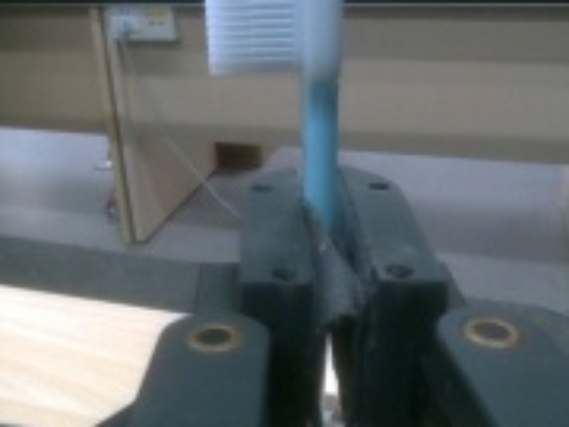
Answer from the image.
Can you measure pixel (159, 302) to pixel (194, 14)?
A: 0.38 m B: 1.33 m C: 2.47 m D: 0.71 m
D
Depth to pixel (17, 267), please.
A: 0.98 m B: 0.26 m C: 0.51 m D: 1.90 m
D
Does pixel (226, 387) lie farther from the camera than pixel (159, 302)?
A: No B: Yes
A
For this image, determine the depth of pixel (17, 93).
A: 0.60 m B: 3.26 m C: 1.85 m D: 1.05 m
C
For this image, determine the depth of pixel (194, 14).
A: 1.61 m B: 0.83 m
A
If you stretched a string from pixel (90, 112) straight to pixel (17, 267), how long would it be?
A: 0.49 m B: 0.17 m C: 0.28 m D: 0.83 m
A
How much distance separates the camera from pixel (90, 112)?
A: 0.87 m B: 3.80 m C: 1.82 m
C
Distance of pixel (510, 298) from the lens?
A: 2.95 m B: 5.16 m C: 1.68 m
C
